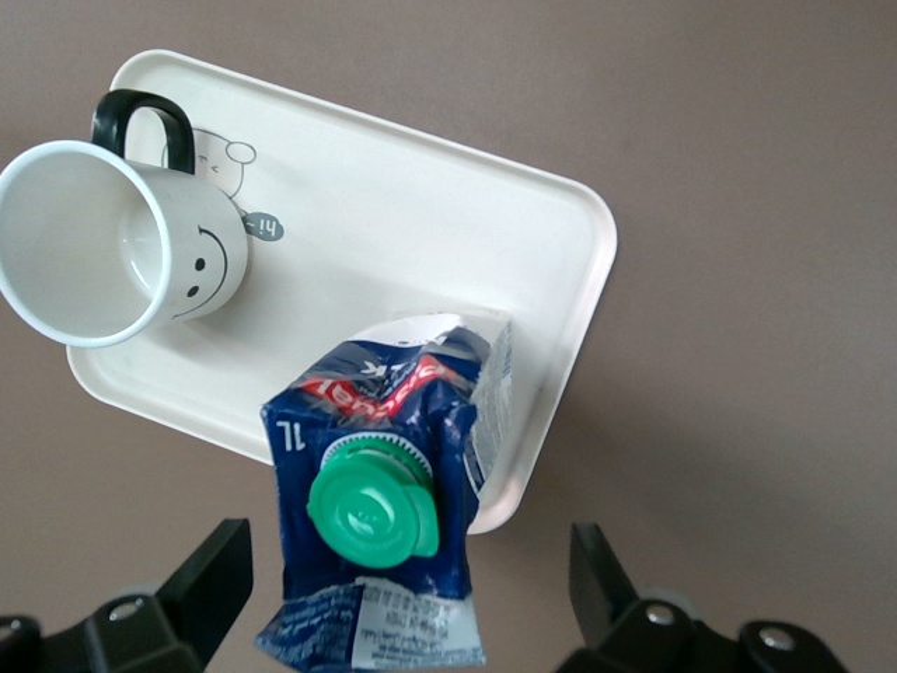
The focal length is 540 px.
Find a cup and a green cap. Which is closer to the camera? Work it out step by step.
Cup: at (119, 248), depth ≈ 32.1 cm
Green cap: at (372, 508), depth ≈ 13.3 cm
Comparison: 13.3 < 32.1
Closer to the camera: green cap
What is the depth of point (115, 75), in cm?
32.0
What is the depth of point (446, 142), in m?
0.30
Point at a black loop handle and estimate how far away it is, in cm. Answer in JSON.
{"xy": [119, 104], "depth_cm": 26.1}
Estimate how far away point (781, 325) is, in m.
0.30
